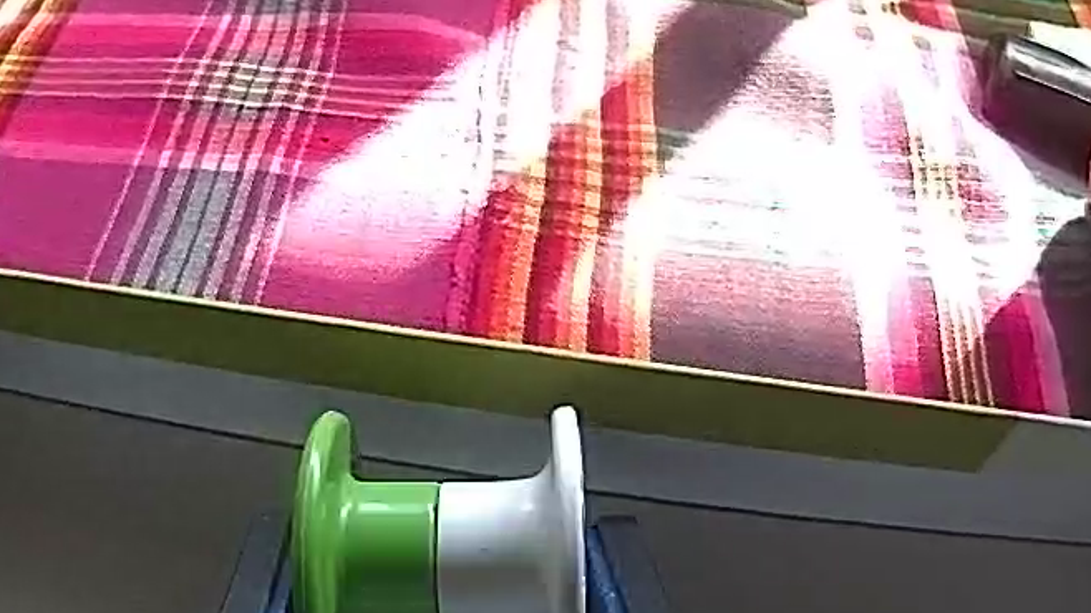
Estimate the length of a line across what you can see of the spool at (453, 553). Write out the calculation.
Physical size ≈ 3.0 cm
Edge pixels: (294, 553), (584, 553)
Size in pixels = 584 − 294 = 290 px
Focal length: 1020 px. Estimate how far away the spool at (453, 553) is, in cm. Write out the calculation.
Depth = focal length × physical size ÷ size in pixels = 1020 × 3.0 ÷ 290 = 10.6 cm
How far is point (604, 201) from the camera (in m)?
0.179
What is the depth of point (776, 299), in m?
0.165
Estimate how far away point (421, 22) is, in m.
0.207
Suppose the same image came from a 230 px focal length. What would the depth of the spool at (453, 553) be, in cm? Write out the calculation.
Depth = focal length × physical size ÷ size in pixels = 230 × 3.0 ÷ 290 = 2.4 cm
